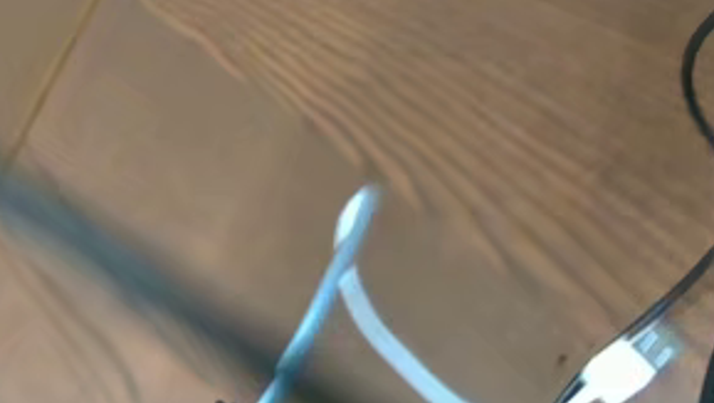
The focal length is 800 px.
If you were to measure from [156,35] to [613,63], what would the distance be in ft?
1.501

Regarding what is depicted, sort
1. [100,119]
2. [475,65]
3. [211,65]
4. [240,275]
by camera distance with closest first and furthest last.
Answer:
[475,65] → [240,275] → [211,65] → [100,119]

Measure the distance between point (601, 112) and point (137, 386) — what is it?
0.400 metres

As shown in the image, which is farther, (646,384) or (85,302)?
(85,302)

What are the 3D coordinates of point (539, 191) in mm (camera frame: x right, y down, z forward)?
(98, -5, 419)

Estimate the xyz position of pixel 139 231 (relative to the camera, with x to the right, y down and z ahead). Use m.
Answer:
(-0.170, 0.023, 0.670)

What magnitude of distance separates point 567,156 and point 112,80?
496 millimetres

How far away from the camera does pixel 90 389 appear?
25.97 inches

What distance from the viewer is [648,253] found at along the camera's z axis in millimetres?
368

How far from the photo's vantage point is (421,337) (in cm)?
44.8

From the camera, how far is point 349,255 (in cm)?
50.3

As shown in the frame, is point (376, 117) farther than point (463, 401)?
Yes

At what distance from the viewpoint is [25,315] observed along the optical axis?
759 mm

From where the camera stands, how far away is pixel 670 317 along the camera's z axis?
35.3cm

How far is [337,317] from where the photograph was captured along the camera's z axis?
0.497 m

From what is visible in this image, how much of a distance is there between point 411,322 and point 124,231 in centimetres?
31.9

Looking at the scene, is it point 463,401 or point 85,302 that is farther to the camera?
point 85,302

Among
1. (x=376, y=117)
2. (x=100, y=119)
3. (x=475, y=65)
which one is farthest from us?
(x=100, y=119)

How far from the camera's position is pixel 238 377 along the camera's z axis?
543 mm

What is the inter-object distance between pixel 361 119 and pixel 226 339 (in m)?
0.176

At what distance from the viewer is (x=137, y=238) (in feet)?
2.201

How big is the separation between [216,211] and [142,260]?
0.090 m

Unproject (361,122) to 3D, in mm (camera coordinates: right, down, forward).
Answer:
(5, -52, 527)
